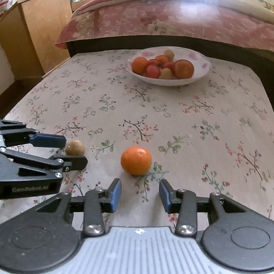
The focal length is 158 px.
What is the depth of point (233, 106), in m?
0.236
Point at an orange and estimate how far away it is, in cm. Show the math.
Pixel: (136, 160)
Endpoints: (120, 161), (151, 161)
Apparent size = 151 - 120 = 31 px
True size ≈ 3.4 cm
Depth = focal length * true size / apparent size = 158 * 3.4 / 31 = 17.3 cm
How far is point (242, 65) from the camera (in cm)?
32.0
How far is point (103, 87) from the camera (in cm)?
30.8
